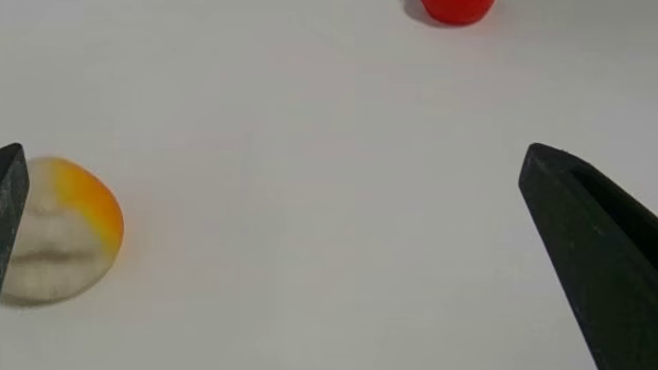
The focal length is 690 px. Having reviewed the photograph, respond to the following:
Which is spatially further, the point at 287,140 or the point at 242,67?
the point at 242,67

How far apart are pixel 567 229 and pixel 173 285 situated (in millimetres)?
204

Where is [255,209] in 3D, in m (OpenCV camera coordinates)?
(-0.035, 0.011, 0.319)

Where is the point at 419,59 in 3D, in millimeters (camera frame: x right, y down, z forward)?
(49, -71, 401)

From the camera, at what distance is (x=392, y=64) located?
15.69 inches

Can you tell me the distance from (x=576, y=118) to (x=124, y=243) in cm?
22.8

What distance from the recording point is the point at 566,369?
26.0cm

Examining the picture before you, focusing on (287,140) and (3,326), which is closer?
(3,326)

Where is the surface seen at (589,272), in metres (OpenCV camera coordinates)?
(0.037, 0.013, 0.108)

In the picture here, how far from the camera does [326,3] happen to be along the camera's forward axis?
453 millimetres

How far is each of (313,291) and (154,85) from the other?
178 mm

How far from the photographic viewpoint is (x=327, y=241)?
11.98 inches

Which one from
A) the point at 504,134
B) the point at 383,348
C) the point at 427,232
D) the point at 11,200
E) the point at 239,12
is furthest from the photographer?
the point at 239,12

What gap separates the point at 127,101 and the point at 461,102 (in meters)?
0.185

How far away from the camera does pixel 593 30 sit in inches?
16.29

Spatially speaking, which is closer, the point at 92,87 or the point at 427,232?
the point at 427,232

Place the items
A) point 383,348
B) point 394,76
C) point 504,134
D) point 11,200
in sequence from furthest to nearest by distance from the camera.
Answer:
point 394,76 > point 504,134 > point 383,348 > point 11,200

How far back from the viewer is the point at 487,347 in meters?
0.266

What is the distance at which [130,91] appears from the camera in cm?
39.2

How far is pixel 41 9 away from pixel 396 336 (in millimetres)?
365

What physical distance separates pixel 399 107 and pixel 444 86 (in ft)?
0.099

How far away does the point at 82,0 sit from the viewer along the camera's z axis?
48.1 centimetres

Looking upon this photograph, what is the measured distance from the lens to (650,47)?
39.9cm
